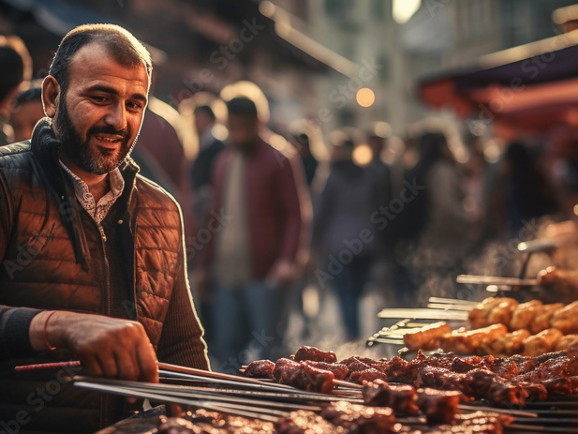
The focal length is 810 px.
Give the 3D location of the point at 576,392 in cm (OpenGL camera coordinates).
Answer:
(106, -64, -304)

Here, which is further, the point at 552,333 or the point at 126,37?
the point at 552,333

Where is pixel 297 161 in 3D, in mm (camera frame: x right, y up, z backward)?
(118, 784, -11559)

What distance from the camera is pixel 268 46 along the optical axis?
18653 millimetres

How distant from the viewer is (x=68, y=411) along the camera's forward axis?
2.90 metres

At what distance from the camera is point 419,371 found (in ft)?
10.4

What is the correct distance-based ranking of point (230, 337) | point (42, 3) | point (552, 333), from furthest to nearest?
point (42, 3), point (230, 337), point (552, 333)

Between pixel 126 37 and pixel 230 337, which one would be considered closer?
pixel 126 37

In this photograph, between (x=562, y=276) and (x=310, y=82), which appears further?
(x=310, y=82)

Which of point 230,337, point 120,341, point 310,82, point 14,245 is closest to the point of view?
point 120,341

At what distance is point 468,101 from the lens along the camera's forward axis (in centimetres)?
1323

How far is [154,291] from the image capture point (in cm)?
324

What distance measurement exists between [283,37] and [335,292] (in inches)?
359

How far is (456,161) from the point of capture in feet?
36.2

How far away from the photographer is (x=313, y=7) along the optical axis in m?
50.2

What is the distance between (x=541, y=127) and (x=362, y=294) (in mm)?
10305

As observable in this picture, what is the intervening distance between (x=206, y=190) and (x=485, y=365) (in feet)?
19.0

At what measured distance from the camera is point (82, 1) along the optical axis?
12.8m

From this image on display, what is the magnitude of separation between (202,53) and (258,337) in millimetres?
10491

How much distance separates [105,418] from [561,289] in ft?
11.0

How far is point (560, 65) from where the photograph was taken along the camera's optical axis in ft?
31.2

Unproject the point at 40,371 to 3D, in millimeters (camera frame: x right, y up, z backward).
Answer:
(-876, -545, -2853)

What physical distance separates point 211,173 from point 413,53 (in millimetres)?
56566
